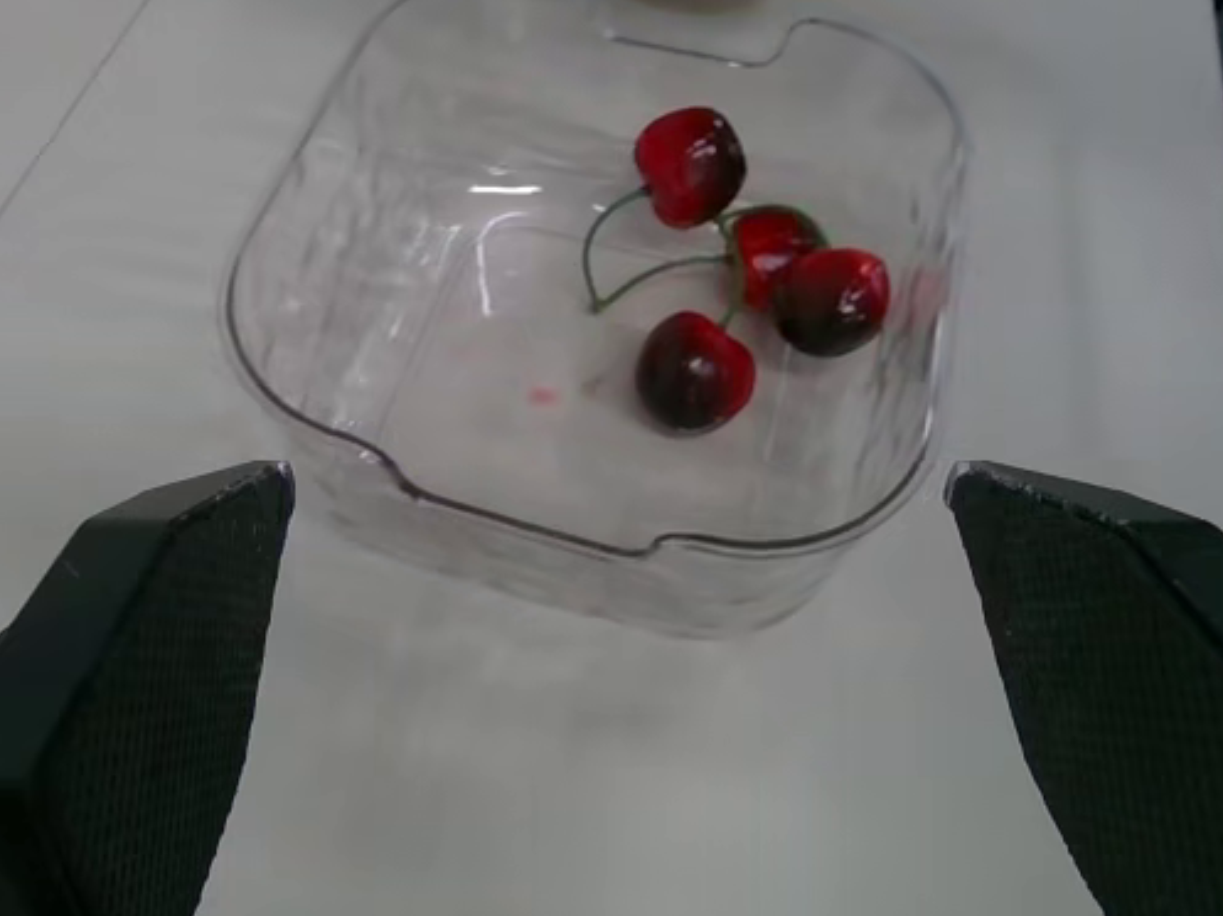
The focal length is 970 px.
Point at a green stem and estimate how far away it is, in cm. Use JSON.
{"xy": [616, 205], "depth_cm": 30.5}
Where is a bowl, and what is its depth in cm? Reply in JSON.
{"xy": [446, 390], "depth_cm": 27.3}
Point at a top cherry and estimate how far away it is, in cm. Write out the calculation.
Pixel: (687, 151)
Edges: (671, 111), (713, 216)
Size in the image = √((713 − 671)² + (216 − 111)²) = 113 px
Actual size ≈ 3.1 cm
Distance from the camera = focal length × actual size ÷ size in the image = 970 × 3.1 ÷ 113 = 26.6 cm
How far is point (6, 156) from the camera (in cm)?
31.5
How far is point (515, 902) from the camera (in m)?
0.205
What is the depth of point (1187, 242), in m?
0.307
